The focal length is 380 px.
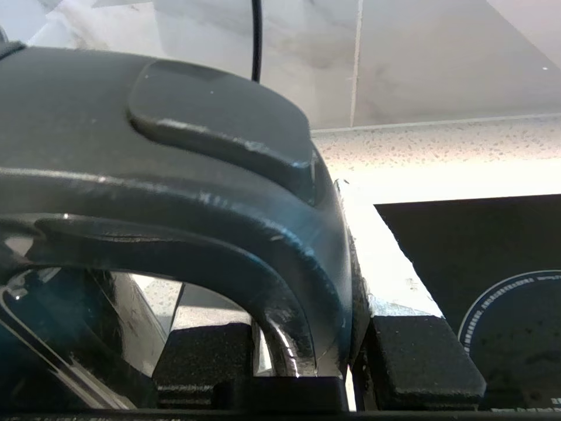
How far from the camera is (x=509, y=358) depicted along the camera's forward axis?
0.284 meters

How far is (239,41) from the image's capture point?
32.1 centimetres

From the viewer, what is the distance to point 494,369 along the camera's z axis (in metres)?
0.280

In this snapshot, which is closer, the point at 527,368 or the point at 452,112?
the point at 527,368

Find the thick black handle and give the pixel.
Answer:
(150, 176)

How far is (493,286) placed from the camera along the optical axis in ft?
1.062

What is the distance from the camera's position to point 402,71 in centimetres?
35.2

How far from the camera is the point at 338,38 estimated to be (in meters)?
0.326

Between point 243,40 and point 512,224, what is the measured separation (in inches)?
11.60

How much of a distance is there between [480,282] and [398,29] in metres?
0.224

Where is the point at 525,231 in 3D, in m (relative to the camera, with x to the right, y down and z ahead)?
(0.223, 0.019, 0.354)

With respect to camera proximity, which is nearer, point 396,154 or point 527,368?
point 527,368

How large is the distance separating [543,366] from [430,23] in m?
0.280

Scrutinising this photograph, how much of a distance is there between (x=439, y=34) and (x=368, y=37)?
0.061 meters

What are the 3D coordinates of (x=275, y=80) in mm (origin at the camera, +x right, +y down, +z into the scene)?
(-5, -119, 350)

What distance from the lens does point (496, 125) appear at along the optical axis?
1.320 ft

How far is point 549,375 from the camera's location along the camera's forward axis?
0.275 m
